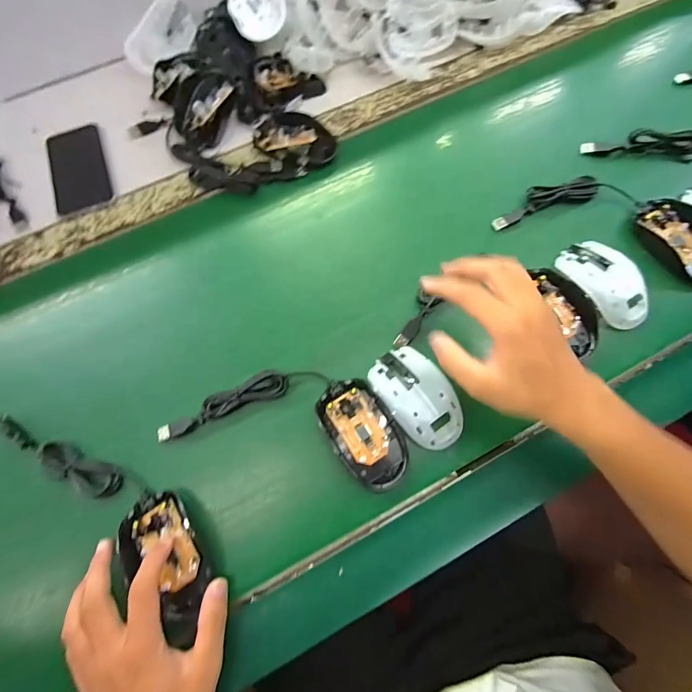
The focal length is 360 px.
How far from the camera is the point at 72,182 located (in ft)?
1.478

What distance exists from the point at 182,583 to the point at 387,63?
2.065 ft

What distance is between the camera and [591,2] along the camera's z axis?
1.721 ft

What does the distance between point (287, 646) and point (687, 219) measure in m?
0.575

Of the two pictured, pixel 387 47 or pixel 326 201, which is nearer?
pixel 387 47

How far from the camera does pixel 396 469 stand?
33.2 centimetres

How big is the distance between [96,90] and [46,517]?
0.606 metres

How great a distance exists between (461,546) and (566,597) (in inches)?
8.81

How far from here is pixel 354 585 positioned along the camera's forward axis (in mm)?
307

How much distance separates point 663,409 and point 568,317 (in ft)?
0.412

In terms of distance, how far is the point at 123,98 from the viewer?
0.583m

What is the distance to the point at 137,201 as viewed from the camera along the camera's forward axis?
0.436 meters

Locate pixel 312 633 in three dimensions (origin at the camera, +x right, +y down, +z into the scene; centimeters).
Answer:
(-2.7, 23.1, 29.2)

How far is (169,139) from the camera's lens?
46.0cm

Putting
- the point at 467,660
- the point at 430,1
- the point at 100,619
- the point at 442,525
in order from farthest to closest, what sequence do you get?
the point at 430,1 > the point at 467,660 > the point at 442,525 > the point at 100,619

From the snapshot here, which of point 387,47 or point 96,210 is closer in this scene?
point 96,210

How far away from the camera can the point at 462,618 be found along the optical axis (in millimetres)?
426

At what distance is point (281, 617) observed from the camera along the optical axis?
29.6 cm

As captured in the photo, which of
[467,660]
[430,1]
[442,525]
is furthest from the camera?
[430,1]

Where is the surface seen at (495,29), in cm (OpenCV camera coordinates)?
(20.2, -42.9, 49.3)

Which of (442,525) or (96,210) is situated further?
(96,210)

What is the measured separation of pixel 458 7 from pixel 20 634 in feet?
3.082

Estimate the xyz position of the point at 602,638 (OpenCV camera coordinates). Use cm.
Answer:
(29.2, 33.3, 41.3)
